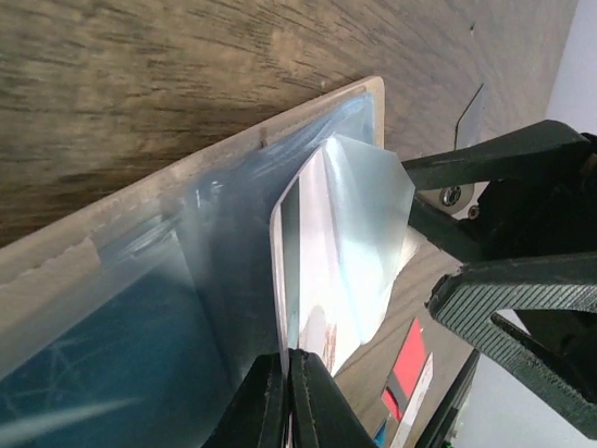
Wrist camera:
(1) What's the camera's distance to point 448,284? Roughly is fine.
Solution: About 11cm from the camera.
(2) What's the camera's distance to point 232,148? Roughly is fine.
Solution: About 8cm from the camera.
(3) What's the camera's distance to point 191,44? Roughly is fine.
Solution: About 7cm from the camera.
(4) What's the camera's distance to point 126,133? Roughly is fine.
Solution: About 6cm from the camera.
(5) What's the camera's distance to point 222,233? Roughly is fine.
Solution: About 8cm from the camera.
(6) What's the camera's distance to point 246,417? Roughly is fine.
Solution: About 6cm from the camera.
